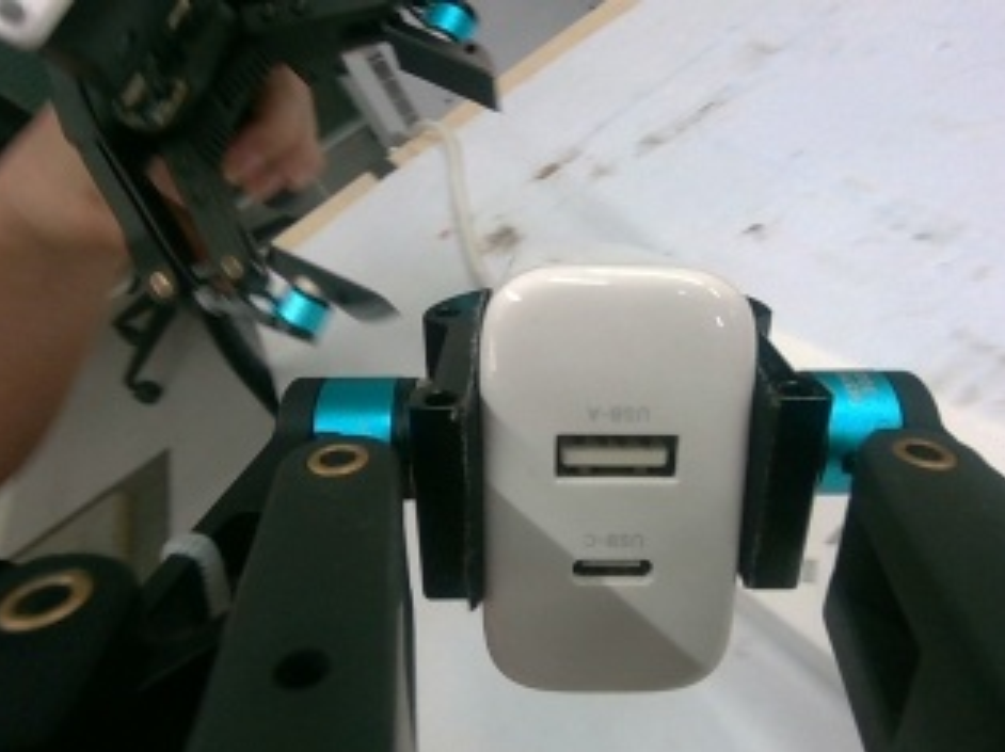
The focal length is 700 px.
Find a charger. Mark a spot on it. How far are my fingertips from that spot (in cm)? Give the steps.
Where the fingertips would meet: at (588, 423), depth ~ 11.2 cm
Charger: at (612, 472), depth ~ 9.1 cm
Forward = object depth - fingertip depth = 9.1 - 11.2 = -2.1 cm
Right of the fingertips ~ 0.1 cm
Down from the fingertips ~ 0.5 cm
Total distance = sqrt(forward**2 + right**2 + down**2) = sqrt((-2.1)**2 + 0.1**2 + 0.5**2) = 2.2 cm
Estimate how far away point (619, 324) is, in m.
0.086
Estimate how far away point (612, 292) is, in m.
0.085
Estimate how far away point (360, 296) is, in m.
0.217
